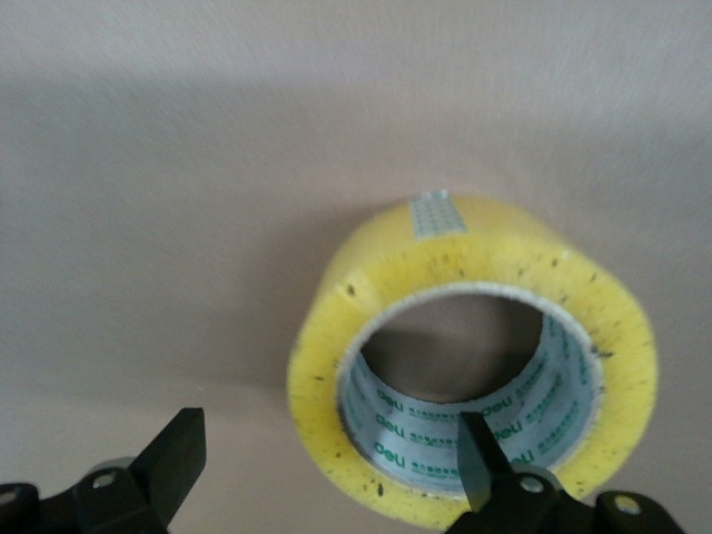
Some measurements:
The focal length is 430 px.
- jaw alignment to the tape: Right: 0.08 meters and up: 0.02 meters.
